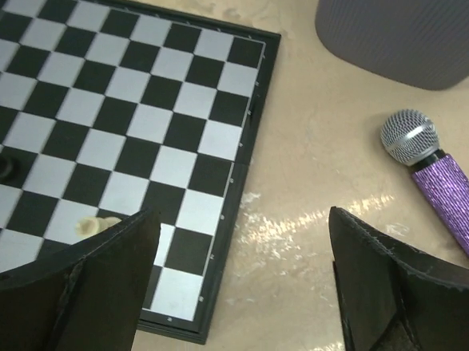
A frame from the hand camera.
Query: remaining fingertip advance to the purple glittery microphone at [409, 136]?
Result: 13.2cm
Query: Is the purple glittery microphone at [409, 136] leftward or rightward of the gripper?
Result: right
